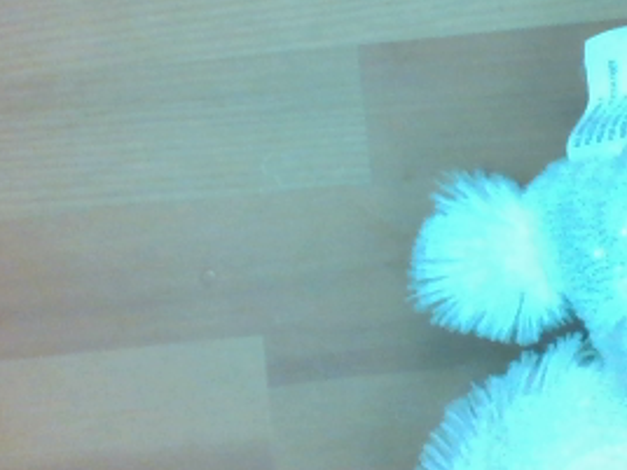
How far is the white tag @ (618,85) away from point (270,330) (millimetres)?
136mm.
What distance separates the white tag @ (618,85) from the camera (millimetres)?
409mm.
How far is point (431,333) from me, looking through this camera (millimetres)?
451mm.
If I'm looking through this camera, how far away is point (26,164) (millimetres)?
466mm.
How far would I have to move to get from point (356,328) to point (431,333) in a straight line (millimetres)?
24mm.
Where along the depth axis is point (270,330), counting from the camera (millimetres)?
459mm.
how far point (26,164) from point (480,295)
Report lengths in millimetres.
154mm.
